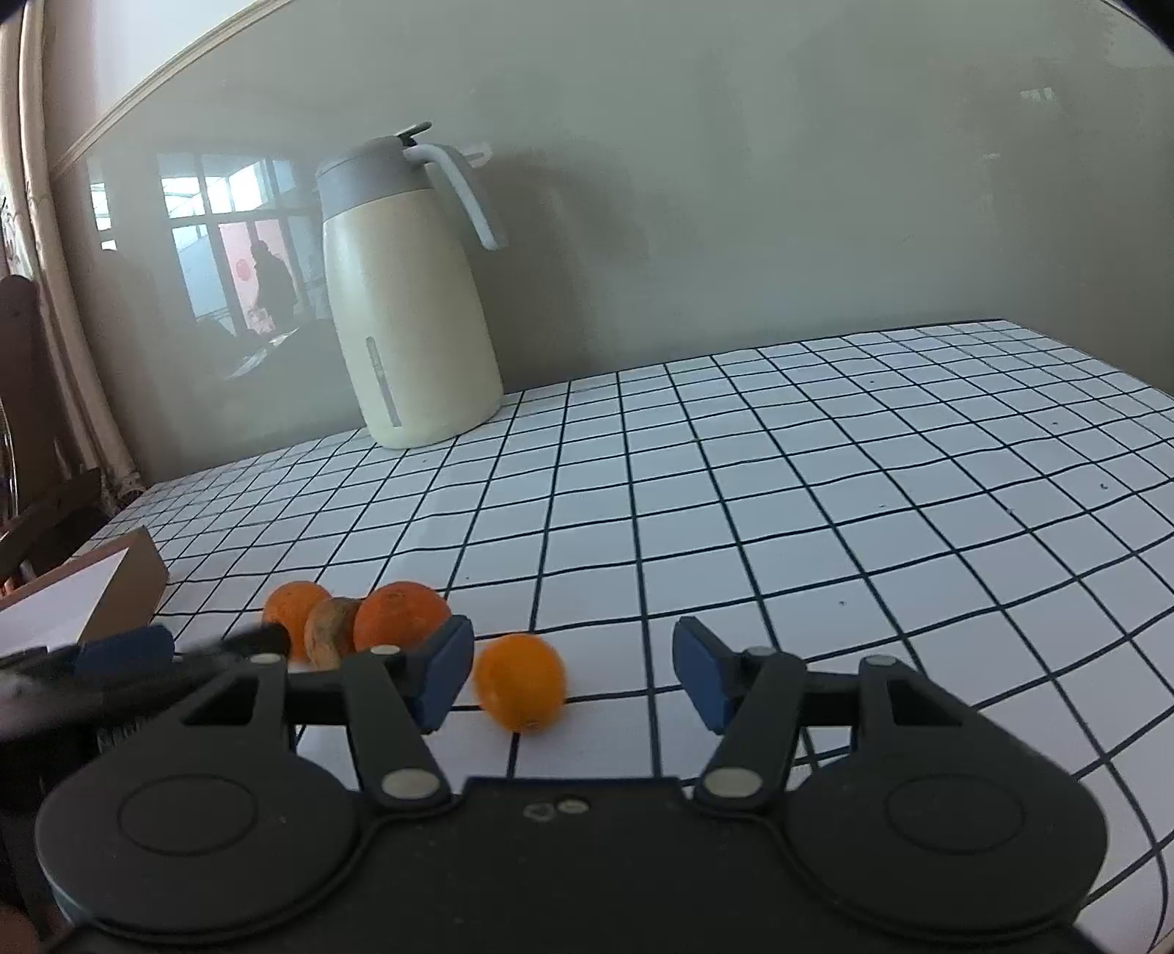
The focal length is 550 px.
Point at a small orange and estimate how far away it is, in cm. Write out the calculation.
Pixel: (519, 677)
Endpoints: (475, 689), (565, 677)
Size in pixels = √((565 - 475)² + (689 - 677)²) = 91 px
Physical size ≈ 3.0 cm
Distance = focal length × physical size / size in pixels = 550 × 3.0 / 91 = 18.1 cm
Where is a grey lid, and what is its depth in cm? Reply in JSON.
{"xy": [368, 173], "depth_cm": 36.5}
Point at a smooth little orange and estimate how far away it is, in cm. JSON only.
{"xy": [287, 607], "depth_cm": 22.0}
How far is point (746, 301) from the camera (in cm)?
51.5
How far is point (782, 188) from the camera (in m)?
0.459
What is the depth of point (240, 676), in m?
0.076
